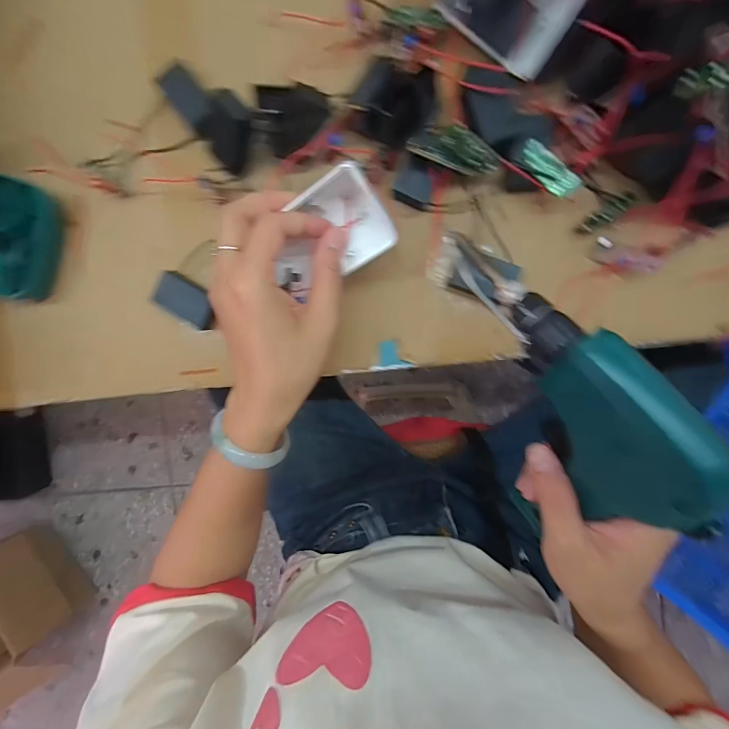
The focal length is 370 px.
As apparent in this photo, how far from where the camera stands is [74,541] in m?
1.149

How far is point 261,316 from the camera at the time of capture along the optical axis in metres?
0.212

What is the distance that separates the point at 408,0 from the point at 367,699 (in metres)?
0.442

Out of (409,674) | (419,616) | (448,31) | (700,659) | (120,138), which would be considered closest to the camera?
(409,674)

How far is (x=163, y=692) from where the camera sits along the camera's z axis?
21.4 centimetres

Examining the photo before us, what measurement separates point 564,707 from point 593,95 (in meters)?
0.378

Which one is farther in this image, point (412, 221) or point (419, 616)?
point (412, 221)

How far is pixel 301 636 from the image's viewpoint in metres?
0.220

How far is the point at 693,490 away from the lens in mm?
154

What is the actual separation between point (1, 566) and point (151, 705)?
1165 millimetres

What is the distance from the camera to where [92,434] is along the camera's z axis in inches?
43.82

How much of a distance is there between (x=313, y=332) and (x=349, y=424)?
0.289m

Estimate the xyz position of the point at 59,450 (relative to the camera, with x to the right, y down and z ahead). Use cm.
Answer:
(-92.7, 26.1, 112.5)

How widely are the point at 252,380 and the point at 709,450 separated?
0.227 metres

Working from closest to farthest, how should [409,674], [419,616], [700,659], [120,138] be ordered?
[409,674] < [419,616] < [120,138] < [700,659]

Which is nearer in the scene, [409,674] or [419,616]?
[409,674]

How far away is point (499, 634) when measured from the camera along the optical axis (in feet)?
0.776

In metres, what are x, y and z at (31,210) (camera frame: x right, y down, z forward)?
(-0.268, -0.124, 0.298)

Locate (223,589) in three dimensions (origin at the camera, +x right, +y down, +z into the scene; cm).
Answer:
(-11.6, 18.4, 30.3)

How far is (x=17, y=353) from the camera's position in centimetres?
31.6

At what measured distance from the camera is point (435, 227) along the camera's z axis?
0.946 feet

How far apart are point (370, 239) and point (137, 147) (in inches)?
8.55

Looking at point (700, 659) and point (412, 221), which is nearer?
point (412, 221)
